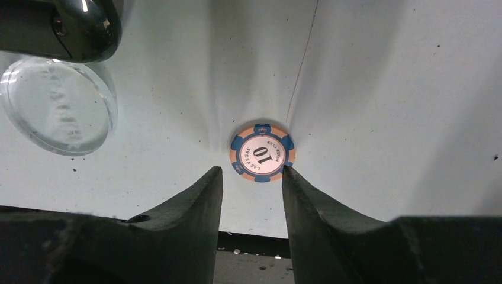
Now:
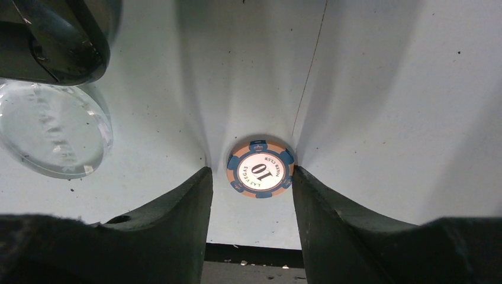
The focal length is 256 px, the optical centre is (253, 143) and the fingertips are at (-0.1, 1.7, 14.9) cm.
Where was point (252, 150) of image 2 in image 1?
[256, 132]
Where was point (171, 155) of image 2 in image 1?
[172, 137]
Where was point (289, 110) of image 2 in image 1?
[284, 96]
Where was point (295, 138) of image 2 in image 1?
[289, 123]
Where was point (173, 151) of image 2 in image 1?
[174, 133]
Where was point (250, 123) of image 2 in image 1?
[248, 107]
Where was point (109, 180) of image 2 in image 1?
[111, 161]
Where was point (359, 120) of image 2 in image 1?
[348, 108]
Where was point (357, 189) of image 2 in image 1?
[348, 177]
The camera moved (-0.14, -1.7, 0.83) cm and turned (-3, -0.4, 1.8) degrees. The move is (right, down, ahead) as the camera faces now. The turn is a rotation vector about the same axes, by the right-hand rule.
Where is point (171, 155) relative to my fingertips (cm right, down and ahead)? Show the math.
Match in image 1: (172, 137)
Lens distortion: small
With the camera's turn undone = (172, 137) rotated by (3, 0.4, -1.8) degrees = (173, 126)
Parallax in y = 126 - 155 = -29 px
Pixels from centre = 126 - 143 = -17 px
Depth = (focal length * move down - pixels from centre * move ahead) / parallax = (256 * (-1.7) - (-17) * 0.83) / (-29) = (-435.2 - (-14.11)) / (-29) = -421.09 / (-29) = 14.5 cm
Right of the camera = (x - centre x) * depth / focal length = (171 - 253) * 14.5 / 256 = -4.6 cm
Down from the camera = (y - centre y) * depth / focal length = (155 - 143) * 14.5 / 256 = 0.7 cm
Offset = (right, down, depth) - fingertips = (-4.6, 0.7, 14.5) - (-0.1, 1.7, 14.9) = (-4.5, -1.0, -0.4) cm
Between the fingers? maybe
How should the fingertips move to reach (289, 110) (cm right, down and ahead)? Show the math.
Match in image 1: (284, 96)
Lens distortion: small
With the camera's turn undone = (284, 96) rotated by (3, 0.4, -1.8) degrees = (284, 81)
Parallax in y = 81 - 110 = -29 px
Pixels from centre = 81 - 143 = -62 px
Depth = (focal length * move down - pixels from centre * move ahead) / parallax = (256 * (-1.7) - (-62) * 0.83) / (-29) = (-435.2 - (-51.46)) / (-29) = -383.74 / (-29) = 13.2 cm
Right of the camera = (x - centre x) * depth / focal length = (289 - 253) * 13.2 / 256 = 1.9 cm
Down from the camera = (y - centre y) * depth / focal length = (110 - 143) * 13.2 / 256 = -1.7 cm
Offset = (right, down, depth) - fingertips = (1.9, -1.7, 13.2) - (-0.1, 1.7, 14.9) = (2.0, -3.4, -1.7) cm
Between the fingers? no
